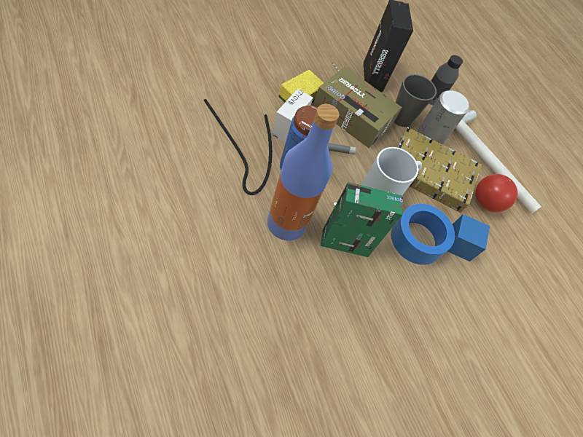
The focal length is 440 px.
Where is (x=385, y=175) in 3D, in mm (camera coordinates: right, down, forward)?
(169, -77, 795)

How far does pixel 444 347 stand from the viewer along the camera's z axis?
770 millimetres

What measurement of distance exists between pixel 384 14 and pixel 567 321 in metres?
0.736

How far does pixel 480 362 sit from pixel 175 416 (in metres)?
0.517

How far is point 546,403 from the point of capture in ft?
2.478

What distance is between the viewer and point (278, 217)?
76.3 centimetres

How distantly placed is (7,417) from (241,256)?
40.5 cm

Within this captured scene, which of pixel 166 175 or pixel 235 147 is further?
pixel 235 147

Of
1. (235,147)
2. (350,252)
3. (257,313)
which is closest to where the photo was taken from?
(257,313)

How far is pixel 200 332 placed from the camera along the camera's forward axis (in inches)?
27.71

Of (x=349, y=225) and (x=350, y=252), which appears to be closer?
(x=349, y=225)

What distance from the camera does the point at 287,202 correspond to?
711mm

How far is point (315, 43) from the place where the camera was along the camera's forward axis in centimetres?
110.6

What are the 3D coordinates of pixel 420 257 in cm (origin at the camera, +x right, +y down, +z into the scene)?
(24.1, 7.3, 82.0)

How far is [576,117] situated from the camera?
1.159 m

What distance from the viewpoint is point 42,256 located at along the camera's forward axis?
71.6cm

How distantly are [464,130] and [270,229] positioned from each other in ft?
1.756
